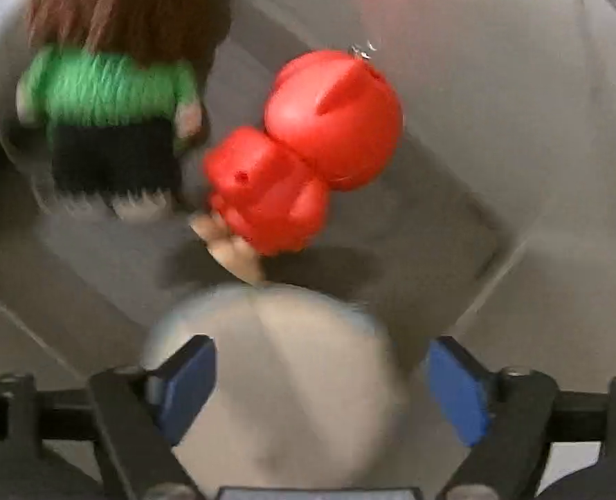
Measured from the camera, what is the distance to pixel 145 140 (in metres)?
0.245

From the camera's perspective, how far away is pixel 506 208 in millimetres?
354

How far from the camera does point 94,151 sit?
240mm

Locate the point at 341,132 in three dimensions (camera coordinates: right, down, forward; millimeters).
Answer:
(17, -60, 256)

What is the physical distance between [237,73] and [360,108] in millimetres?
105

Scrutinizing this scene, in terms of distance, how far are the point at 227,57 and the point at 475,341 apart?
26.3cm

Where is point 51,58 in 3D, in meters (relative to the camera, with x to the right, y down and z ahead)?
(-0.132, -0.096, 0.226)

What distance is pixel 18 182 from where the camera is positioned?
0.983 ft

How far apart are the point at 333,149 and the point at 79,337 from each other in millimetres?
205

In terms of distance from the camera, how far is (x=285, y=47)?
32.2cm

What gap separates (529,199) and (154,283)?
0.890ft

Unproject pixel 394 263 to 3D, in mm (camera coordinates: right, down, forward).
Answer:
(59, 9, 347)

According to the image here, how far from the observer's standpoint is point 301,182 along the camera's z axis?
0.262 m

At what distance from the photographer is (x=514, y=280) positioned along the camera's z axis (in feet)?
1.180

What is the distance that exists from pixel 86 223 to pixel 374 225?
7.46 inches

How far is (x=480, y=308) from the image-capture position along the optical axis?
0.358 meters

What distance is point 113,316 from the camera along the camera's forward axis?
0.317 meters
